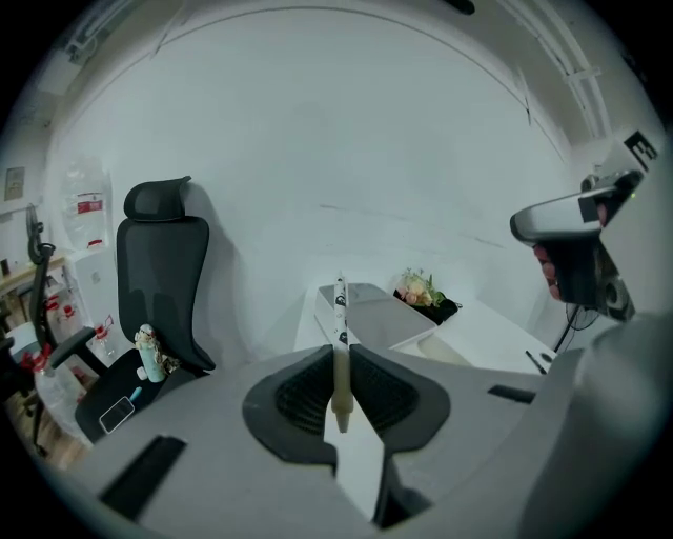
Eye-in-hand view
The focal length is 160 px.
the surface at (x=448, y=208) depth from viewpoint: 57 cm
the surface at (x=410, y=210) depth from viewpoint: 56 cm
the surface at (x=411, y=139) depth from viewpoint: 48 cm
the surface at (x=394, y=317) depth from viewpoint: 35 cm
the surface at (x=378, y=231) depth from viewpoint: 58 cm
